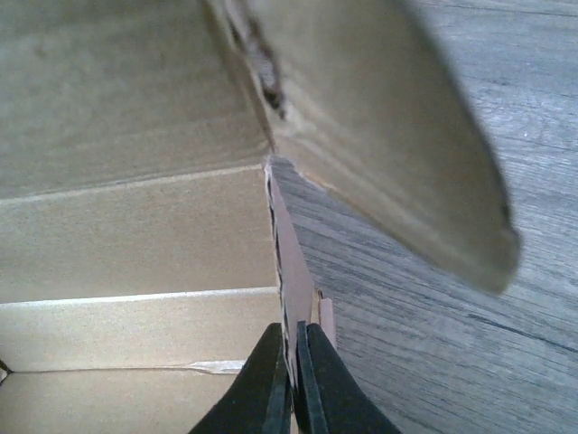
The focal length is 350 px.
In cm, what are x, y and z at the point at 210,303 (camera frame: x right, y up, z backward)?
(-3.4, -3.8, -15.5)

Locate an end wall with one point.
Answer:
(288, 253)

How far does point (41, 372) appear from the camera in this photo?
7.61 inches

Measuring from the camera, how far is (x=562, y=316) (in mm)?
161

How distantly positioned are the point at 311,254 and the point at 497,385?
0.342ft

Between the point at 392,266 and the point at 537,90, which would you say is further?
the point at 537,90

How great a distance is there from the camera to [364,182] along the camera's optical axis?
21.2 cm

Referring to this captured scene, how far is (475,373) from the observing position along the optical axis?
0.16 m

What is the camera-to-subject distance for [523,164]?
0.654ft

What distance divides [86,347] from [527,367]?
214 mm

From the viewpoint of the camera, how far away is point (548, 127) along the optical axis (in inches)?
8.18

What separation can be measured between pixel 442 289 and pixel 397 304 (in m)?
0.02

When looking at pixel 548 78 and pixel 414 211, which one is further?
pixel 548 78

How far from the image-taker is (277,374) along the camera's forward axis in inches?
2.69

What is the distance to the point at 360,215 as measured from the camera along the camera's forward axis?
0.673 ft

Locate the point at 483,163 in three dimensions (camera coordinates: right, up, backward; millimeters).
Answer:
(117, 32, -209)

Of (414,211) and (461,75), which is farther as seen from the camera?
(461,75)

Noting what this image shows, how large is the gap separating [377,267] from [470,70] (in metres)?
0.16
